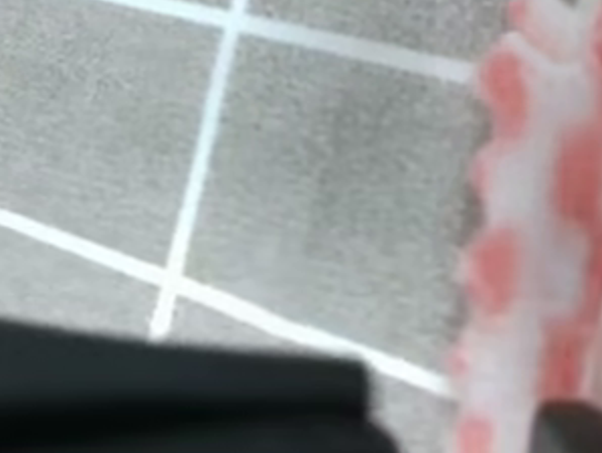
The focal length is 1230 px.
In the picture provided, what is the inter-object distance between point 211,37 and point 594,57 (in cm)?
5.6

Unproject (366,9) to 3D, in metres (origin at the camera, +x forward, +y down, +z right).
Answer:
(0.165, -0.029, 0.009)

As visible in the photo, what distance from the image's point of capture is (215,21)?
177mm

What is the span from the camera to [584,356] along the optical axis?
0.144 m

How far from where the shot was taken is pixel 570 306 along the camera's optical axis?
0.477 ft

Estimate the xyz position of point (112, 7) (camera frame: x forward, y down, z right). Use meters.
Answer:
(0.186, -0.034, -0.029)

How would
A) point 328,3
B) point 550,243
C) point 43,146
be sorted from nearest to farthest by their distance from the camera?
1. point 550,243
2. point 328,3
3. point 43,146

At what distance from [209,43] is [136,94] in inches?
0.57

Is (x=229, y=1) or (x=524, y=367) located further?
(x=229, y=1)

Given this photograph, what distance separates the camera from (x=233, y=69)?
17.5cm

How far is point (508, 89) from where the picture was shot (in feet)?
0.505

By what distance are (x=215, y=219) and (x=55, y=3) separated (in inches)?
1.81

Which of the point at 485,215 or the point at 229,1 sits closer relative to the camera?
the point at 485,215

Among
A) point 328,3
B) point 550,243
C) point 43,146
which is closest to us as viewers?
point 550,243

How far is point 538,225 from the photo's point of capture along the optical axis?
0.486ft

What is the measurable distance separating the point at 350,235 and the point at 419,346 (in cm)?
1.7

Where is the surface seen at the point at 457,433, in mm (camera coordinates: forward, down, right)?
(155, 26, 19)

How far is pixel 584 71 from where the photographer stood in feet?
0.482

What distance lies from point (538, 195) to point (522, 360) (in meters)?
0.019

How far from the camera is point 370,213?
0.164 metres

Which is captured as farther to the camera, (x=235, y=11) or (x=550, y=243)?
(x=235, y=11)

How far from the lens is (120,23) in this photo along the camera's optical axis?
0.185 m

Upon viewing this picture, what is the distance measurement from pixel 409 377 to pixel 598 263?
0.030 metres
